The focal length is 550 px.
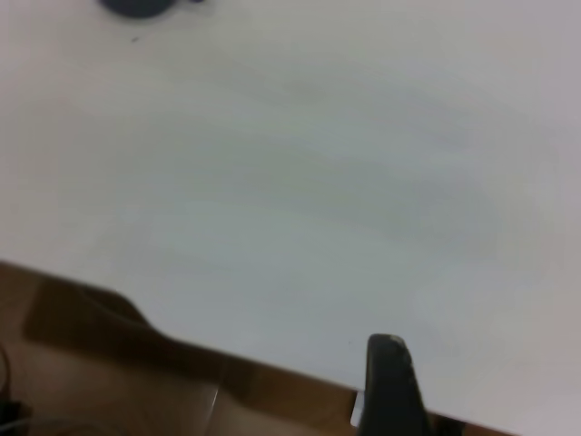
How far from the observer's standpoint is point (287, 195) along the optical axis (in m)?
0.486

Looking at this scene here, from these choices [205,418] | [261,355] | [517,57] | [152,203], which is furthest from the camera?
[205,418]

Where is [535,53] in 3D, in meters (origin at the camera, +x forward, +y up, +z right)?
(0.540, 0.165, 0.242)

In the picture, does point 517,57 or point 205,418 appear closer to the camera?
point 517,57

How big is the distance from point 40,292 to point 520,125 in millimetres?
1174

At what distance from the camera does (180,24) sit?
1.790 ft

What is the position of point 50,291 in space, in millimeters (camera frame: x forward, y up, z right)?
(1333, -164, -563)

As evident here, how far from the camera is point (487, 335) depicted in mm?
447

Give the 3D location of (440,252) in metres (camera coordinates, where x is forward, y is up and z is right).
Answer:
(0.470, -0.025, 0.132)

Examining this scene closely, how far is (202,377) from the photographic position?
128.3 centimetres

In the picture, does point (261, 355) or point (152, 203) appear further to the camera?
point (152, 203)

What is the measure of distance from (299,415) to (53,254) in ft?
3.038

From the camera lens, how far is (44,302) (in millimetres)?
1330

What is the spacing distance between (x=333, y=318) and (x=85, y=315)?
1.024m

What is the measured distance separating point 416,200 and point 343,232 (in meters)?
0.072

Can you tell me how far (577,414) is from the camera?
427 millimetres

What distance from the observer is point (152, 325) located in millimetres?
447

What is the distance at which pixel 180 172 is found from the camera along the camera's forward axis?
1.615ft

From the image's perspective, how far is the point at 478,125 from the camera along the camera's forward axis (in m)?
0.512

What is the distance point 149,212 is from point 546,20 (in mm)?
430

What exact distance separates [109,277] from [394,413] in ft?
1.317

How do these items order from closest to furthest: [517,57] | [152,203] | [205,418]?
[152,203], [517,57], [205,418]

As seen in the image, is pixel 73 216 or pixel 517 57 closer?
pixel 73 216
